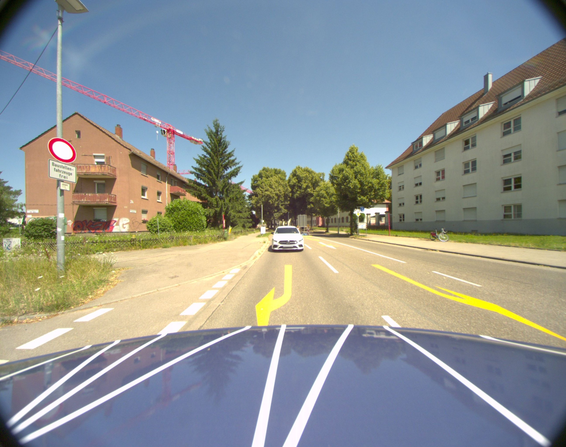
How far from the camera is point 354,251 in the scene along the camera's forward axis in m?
11.7

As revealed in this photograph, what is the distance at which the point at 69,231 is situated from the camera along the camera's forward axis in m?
19.6

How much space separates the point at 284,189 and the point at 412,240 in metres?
29.6

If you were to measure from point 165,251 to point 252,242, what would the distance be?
6.48 m

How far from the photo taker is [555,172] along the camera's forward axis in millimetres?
15950

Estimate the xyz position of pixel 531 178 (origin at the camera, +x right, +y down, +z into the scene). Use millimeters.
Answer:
(21623, -4130, 17381)

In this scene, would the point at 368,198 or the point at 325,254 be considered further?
the point at 368,198

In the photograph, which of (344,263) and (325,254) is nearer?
(344,263)

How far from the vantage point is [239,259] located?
895 cm

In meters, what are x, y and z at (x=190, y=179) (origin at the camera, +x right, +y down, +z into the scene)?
(-14.70, -7.29, 31.15)

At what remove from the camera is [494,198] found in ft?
66.3

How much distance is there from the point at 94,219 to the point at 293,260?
22.6 m

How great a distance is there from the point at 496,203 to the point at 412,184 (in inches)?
480

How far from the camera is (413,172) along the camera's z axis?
102 feet

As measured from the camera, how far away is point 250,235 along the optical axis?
92.8 feet

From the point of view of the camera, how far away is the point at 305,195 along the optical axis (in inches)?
1980

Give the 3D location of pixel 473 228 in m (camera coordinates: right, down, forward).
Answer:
(21.20, 0.33, 22.19)

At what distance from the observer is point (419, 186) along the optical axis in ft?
98.0

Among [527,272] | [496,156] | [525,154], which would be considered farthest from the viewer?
[496,156]

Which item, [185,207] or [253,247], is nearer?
[253,247]

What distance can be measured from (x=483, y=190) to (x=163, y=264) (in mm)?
29722

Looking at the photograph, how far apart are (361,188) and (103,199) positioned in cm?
2708

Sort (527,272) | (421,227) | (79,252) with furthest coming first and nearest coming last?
(421,227)
(79,252)
(527,272)
